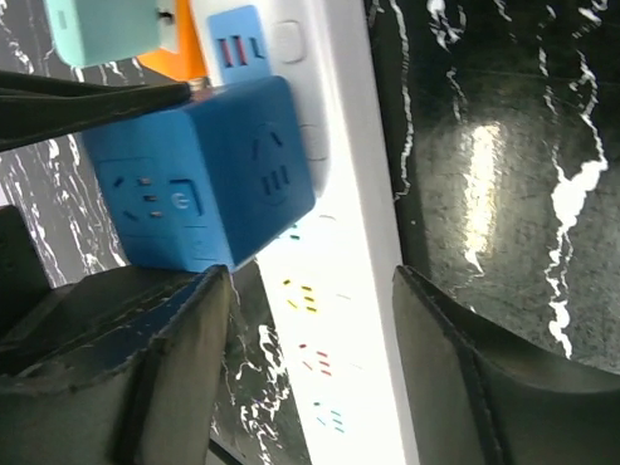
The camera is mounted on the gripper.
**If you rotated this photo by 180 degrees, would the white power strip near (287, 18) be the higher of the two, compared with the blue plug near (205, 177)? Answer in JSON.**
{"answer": "no"}

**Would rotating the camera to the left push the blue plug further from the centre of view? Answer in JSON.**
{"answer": "no"}

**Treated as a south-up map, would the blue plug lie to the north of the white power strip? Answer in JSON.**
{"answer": "yes"}

